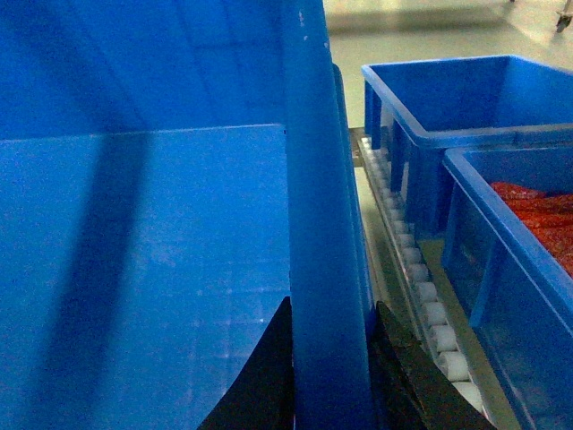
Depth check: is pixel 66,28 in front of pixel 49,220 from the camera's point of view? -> Yep.
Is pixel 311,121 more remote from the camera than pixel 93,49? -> Nope.
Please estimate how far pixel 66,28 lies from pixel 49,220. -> 143 millimetres.
